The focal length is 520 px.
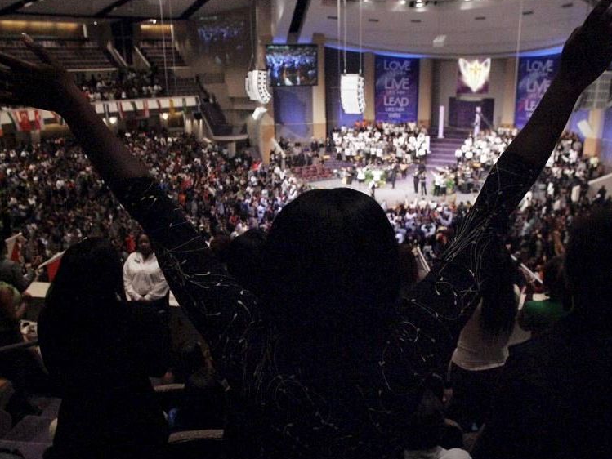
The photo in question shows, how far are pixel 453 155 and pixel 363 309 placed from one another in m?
21.7

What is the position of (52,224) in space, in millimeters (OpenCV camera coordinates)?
(-4546, -99, 9628)

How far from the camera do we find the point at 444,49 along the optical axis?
19935 mm

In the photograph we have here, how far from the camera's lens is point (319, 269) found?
64 cm

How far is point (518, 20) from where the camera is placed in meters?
16.0

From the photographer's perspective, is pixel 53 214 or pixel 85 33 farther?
pixel 85 33

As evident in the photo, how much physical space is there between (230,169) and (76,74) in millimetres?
9835

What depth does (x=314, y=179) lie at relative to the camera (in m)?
18.2

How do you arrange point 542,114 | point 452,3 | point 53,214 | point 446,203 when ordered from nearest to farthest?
1. point 542,114
2. point 53,214
3. point 446,203
4. point 452,3

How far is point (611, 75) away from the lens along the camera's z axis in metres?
12.2

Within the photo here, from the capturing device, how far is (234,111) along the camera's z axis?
23.1 metres

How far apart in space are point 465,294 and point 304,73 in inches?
745

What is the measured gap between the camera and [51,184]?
1288cm

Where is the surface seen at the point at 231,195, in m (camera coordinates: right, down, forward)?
(-1.94, -0.89, 13.70)

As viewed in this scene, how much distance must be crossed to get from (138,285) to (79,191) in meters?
9.84

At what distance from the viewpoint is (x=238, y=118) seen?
22.9 m

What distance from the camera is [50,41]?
23.0 m

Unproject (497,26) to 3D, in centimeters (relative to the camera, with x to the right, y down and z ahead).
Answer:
(652, -693, 1711)

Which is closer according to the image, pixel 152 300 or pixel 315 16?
pixel 152 300

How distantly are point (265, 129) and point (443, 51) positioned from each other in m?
7.69

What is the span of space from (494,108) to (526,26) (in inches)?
244

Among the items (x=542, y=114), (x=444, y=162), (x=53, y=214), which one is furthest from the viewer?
(x=444, y=162)
